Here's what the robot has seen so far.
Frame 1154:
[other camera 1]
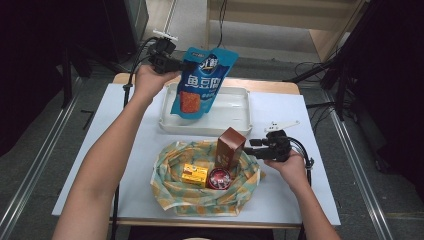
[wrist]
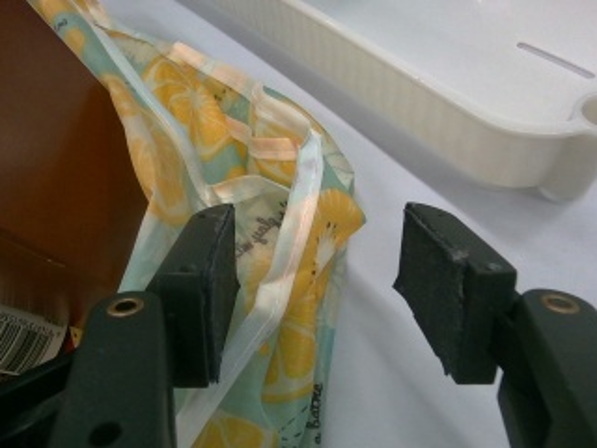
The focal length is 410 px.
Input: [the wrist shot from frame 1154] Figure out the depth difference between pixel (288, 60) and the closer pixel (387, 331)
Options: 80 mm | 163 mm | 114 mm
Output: 80 mm
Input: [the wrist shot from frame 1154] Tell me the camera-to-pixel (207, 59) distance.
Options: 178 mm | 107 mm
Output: 178 mm
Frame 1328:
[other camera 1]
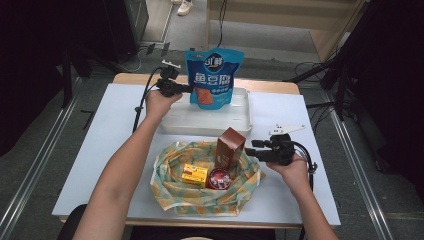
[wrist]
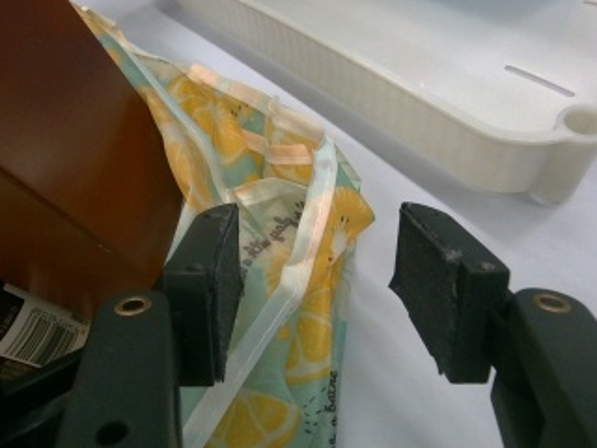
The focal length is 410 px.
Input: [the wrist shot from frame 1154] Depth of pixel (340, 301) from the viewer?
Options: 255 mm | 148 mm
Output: 148 mm
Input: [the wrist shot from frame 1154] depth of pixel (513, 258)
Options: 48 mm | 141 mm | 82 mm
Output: 141 mm
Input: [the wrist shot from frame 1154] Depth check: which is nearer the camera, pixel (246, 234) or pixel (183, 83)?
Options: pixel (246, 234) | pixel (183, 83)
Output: pixel (246, 234)
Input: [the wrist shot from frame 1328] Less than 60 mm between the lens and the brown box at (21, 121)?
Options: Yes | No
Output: No
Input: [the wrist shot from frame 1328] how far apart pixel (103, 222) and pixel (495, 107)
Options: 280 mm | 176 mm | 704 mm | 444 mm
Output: 176 mm
